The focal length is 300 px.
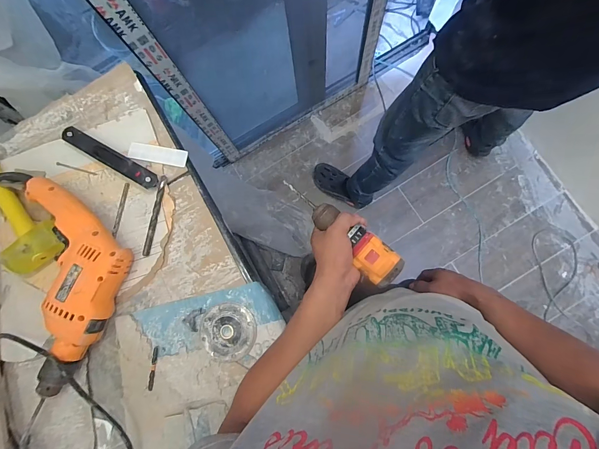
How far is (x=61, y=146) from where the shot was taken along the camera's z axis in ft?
1.663

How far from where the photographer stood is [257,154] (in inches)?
55.96

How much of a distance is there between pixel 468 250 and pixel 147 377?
1.286 metres

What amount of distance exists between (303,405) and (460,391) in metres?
0.130

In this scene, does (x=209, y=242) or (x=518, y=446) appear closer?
(x=518, y=446)

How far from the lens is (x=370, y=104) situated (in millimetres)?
1425

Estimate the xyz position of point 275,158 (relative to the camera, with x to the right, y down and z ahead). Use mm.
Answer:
(-111, -309, 1425)

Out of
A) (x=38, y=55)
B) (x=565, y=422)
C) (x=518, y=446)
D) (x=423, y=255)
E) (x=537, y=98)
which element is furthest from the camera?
(x=423, y=255)

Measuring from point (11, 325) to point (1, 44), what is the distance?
0.442 m

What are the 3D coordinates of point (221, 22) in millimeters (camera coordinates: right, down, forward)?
(-450, -1164, 1753)

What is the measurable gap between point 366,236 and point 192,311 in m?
0.285

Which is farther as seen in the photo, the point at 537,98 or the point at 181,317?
the point at 537,98

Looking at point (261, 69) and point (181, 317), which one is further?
point (261, 69)

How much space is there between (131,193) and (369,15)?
3.271ft

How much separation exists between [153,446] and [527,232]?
1.489 metres

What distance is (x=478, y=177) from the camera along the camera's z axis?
133.1cm

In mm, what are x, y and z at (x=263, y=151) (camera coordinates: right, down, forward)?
(-168, -342, 1425)

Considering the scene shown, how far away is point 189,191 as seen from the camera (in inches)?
19.48

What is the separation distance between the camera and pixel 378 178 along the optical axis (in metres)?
1.066

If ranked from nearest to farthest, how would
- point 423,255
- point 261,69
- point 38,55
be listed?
1. point 38,55
2. point 423,255
3. point 261,69

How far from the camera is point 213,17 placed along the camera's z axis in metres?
1.722

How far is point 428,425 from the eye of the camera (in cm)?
22.4

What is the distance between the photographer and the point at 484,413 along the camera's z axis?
220mm
